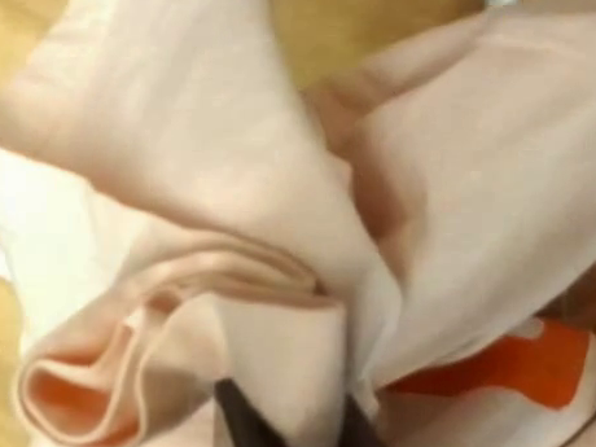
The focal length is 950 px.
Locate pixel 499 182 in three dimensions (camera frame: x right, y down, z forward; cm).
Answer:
(3.3, -0.7, 17.3)

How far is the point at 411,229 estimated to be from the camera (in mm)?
172

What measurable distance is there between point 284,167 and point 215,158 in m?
0.012

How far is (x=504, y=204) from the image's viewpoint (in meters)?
0.173

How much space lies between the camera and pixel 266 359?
0.498ft

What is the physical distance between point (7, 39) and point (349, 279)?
295mm

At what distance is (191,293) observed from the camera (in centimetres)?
15.6

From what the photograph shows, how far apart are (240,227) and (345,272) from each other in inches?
0.77

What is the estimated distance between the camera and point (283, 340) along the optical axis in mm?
151

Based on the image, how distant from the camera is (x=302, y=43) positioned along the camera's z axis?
1.299ft

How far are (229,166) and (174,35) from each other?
26mm

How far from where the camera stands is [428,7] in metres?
0.386

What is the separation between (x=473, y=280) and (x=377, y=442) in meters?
0.040

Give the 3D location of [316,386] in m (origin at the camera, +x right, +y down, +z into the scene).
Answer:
(0.003, 0.026, 0.151)

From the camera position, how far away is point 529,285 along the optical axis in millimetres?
178

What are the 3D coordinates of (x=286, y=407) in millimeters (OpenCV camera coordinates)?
(-2, 29, 151)

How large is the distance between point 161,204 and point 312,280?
3.0cm

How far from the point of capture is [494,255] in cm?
17.4
